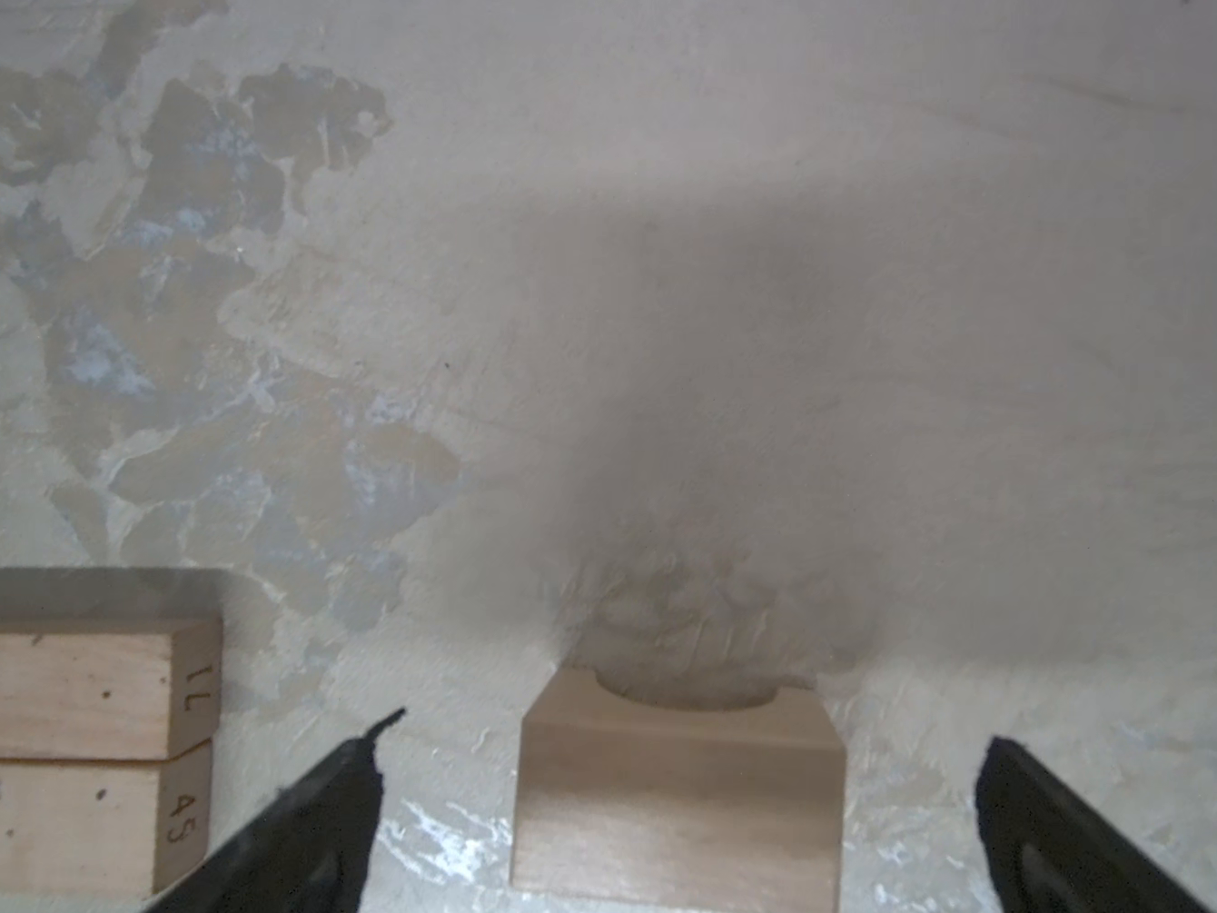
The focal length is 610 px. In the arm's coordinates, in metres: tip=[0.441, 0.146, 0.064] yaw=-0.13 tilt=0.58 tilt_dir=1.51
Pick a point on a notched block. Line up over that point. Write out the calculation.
Notched block: pixel (677, 804)
Going straight down, the gripper lands at: (677, 735)
Error right in the image ≈ 0.001 m
Error up in the image ≈ -0.012 m
Image right, in the arm's axes = (cos(yaw), sin(yaw)) = (cos(-0.13), sin(-0.13)) = (0.992, -0.130)
Image up, in the arm's axes = (-sin(yaw), cos(yaw)) = (0.130, 0.992)
Move = error right × image right + error up × image up = 0.001 × (0.992, -0.130) + (-0.012) × (0.130, 0.992) = (-0.001, -0.012) m
Target = tip + move = (0.441, 0.146) + (-0.001, -0.012) = (0.440, 0.134) m
Distance to move = √((-0.001)² + (-0.012)²) = 0.012 m
Lined up already (within 0.02 m)? 0.012 < 0.02, so yes
